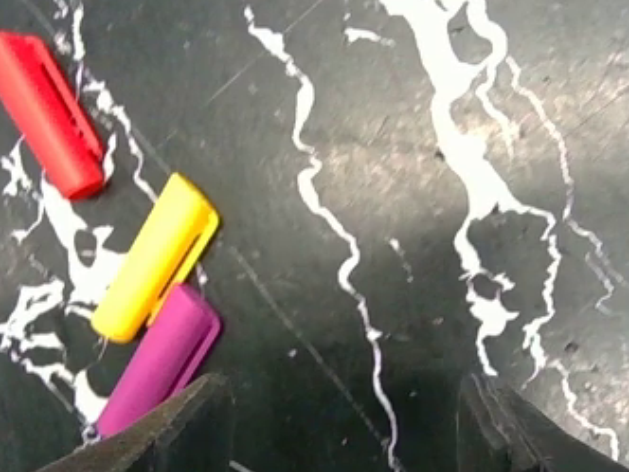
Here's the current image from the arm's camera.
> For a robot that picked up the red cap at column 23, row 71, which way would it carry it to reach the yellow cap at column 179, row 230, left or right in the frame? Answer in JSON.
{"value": "right"}
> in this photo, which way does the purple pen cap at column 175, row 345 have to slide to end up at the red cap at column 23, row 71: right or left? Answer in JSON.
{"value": "left"}
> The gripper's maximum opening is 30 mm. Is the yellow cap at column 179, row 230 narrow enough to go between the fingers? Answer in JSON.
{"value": true}
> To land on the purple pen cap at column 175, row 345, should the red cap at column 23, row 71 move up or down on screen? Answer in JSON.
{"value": "down"}
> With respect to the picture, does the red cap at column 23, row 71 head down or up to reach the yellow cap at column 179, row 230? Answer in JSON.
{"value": "down"}
